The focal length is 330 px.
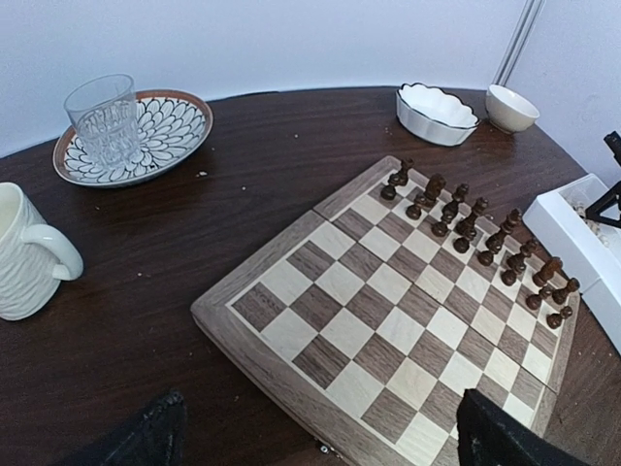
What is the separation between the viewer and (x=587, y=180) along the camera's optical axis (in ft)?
1.452

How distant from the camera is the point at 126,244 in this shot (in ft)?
0.917

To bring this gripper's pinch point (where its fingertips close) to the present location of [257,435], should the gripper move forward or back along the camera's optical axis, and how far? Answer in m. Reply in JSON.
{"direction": "forward", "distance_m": 0.107}

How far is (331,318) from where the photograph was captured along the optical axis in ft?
0.785

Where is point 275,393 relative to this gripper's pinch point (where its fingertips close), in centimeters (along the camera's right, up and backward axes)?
(-3.1, -4.7, -10.6)

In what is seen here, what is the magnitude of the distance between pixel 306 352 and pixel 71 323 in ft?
0.673

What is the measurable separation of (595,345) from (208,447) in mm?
414

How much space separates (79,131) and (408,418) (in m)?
0.407

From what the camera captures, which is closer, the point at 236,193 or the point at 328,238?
the point at 328,238

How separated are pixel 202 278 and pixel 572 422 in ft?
1.259

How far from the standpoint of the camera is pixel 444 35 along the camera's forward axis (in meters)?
0.564

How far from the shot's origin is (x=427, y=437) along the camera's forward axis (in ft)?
0.625

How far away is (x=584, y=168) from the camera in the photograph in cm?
59.6

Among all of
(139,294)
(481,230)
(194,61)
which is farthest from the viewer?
(194,61)

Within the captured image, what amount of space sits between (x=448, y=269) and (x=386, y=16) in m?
0.482

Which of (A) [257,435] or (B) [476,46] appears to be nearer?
(A) [257,435]

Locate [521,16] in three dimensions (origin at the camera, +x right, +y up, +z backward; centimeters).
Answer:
(50.8, 56.7, -57.8)

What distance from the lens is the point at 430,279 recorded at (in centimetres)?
27.4

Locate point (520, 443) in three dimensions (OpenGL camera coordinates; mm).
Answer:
(48, -48, -58)

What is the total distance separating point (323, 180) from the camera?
372mm

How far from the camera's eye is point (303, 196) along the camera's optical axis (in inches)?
13.83

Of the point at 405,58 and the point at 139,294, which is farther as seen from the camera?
the point at 405,58

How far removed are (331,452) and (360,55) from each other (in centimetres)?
60.7

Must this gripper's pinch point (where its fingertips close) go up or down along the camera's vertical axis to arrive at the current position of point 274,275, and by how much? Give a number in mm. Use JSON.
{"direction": "up", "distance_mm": 27}

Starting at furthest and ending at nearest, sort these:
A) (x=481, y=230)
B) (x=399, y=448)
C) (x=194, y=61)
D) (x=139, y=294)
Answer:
(x=194, y=61) → (x=481, y=230) → (x=139, y=294) → (x=399, y=448)

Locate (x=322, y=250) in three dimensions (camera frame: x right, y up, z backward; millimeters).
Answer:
(3, -7, -277)

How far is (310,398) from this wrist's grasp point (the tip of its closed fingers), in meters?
0.119
